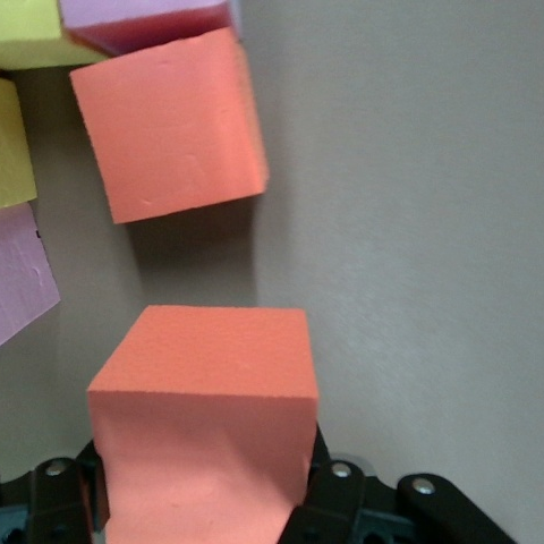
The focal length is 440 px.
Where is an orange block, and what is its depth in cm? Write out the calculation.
Position in the image: (169, 113)
Endpoints: (153, 48), (194, 207)
Apparent size = sqrt((194 - 153)^2 + (207 - 48)^2) = 164 px
Real size ≈ 5.8 cm
Depth = focal length * real size / apparent size = 440 * 5.8 / 164 = 15.6 cm
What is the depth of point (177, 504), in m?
0.125
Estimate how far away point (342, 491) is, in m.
0.106
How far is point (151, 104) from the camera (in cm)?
16.0
